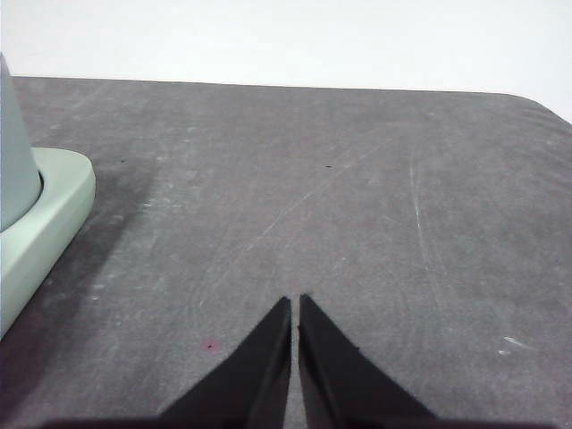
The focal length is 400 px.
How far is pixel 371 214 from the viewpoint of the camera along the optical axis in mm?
376

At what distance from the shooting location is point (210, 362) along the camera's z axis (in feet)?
0.778

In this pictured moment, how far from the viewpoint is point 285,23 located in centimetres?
63.0

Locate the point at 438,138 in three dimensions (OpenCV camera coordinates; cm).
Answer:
(19.1, -9.9, 53.3)

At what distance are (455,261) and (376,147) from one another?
21.6 cm

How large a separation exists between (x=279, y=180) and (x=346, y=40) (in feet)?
1.132

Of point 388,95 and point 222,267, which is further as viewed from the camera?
point 388,95

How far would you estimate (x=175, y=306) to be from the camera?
271 mm

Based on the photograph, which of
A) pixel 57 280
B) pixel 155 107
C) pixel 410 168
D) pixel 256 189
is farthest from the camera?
pixel 155 107

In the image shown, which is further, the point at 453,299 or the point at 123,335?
the point at 453,299

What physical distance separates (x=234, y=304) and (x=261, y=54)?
496 millimetres

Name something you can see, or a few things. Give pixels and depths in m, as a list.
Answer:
- bare grey table (357, 196): 0.401 m

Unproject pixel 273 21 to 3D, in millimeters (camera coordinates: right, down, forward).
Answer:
(-31, -299, 628)

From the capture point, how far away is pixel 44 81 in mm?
638

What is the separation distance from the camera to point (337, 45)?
0.649m

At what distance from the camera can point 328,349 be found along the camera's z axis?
8.8 cm

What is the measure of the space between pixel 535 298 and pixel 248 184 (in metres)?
0.266

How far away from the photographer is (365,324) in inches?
10.46
